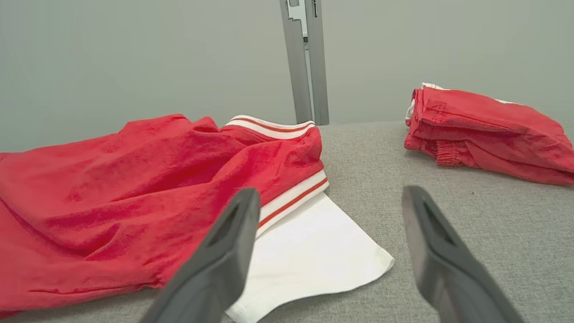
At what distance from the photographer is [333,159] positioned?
0.396 meters

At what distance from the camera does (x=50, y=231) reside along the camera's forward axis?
306 millimetres

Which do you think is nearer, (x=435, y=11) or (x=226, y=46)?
(x=435, y=11)

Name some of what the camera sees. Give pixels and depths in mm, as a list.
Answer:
- folded garment [494, 137]: 319 mm

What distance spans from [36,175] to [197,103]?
0.459 meters

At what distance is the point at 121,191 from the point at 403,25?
0.598 meters

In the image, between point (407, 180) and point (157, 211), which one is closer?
point (157, 211)

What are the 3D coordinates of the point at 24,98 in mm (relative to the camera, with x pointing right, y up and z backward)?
(-597, 145, -867)

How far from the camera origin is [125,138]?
1.417ft

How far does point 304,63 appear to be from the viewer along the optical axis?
0.754 m

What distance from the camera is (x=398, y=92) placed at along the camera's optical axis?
75.6cm

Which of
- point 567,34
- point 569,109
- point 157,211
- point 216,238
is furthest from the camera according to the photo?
point 569,109

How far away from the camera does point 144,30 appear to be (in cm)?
76.2

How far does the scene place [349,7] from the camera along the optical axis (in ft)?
2.267

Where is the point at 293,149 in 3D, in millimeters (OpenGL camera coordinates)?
(6, 11, -324)

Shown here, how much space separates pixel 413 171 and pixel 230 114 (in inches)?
21.58

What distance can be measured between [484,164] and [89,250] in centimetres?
35.0

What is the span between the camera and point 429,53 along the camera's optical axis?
0.709m
